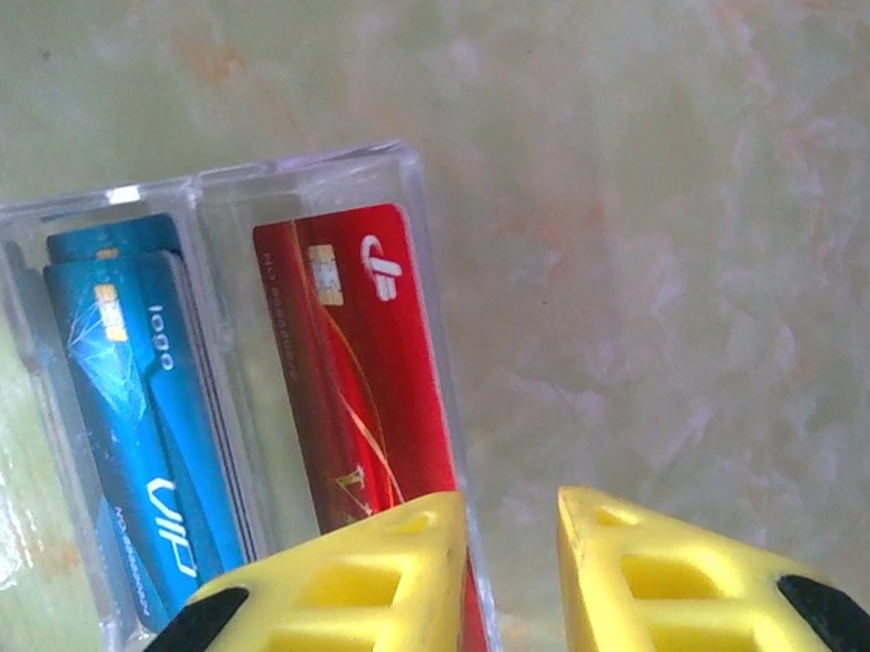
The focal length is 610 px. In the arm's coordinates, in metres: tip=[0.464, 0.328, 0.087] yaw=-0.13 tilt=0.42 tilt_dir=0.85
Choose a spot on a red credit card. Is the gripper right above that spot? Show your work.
Red credit card: pixel (364, 373)
Going straight down, the gripper lands at: (448, 399)
Error right in the image ≈ -0.021 m
Error up in the image ≈ 0.021 m
Image right, in the arm's axes = (cos(yaw), sin(yaw)) = (cos(-0.13), sin(-0.13)) = (0.992, -0.130)
Image up, in the arm's axes = (-sin(yaw), cos(yaw)) = (0.130, 0.992)
Move = error right * image right + error up * image up = -0.021 * (0.992, -0.130) + 0.021 * (0.130, 0.992) = (-0.018, 0.024) m
Goal = tip + move = (0.464, 0.328) + (-0.018, 0.024) = (0.446, 0.352) m
Length of the move = sqrt((-0.018)^2 + 0.024^2) = 0.030 m
Lined up (within 0.02 m)? 0.030 >= 0.02, so no
